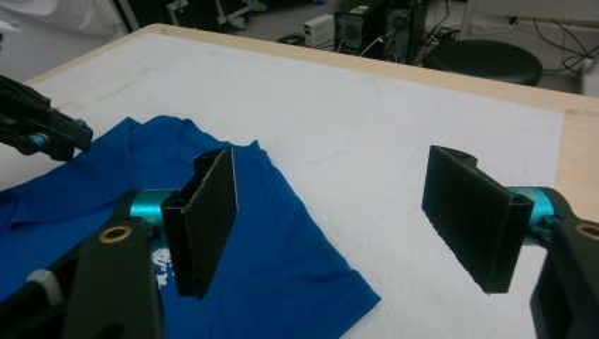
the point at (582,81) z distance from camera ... 137 centimeters
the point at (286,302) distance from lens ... 23 centimeters
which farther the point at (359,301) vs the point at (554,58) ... the point at (554,58)
